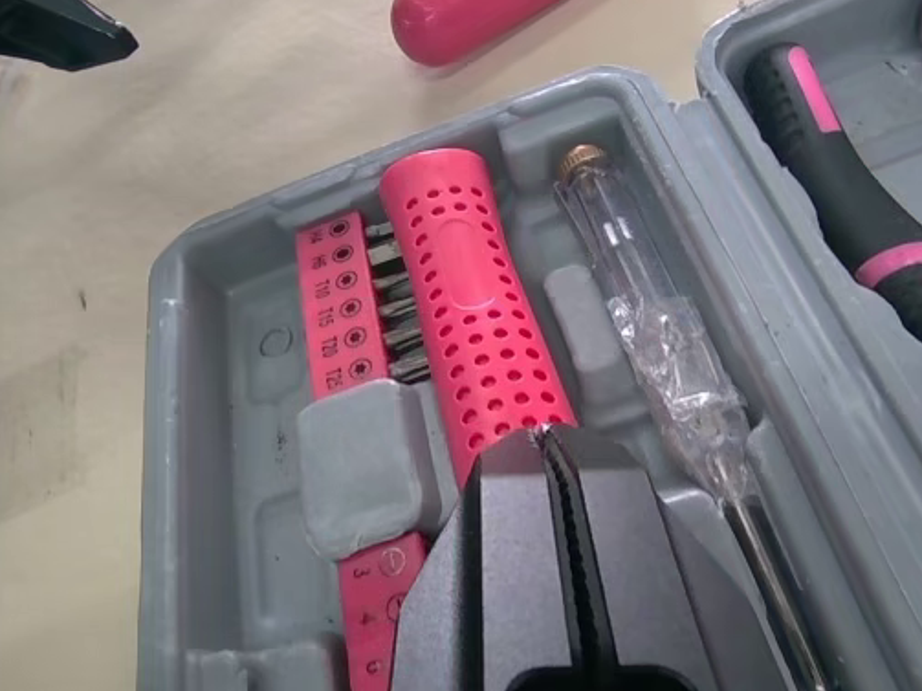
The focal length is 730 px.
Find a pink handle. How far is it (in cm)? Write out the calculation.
Pixel: (493, 371)
Endpoints: (420, 324), (524, 294)
Apparent size = sqrt((524 - 420)^2 + (324 - 294)^2) = 108 px
True size ≈ 2.0 cm
Depth = focal length * true size / apparent size = 730 * 2.0 / 108 = 13.5 cm
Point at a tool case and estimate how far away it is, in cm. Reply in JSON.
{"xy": [917, 554], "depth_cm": 9.7}
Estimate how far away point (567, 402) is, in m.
0.125
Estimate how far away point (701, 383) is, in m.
0.121
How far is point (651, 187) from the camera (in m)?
0.140
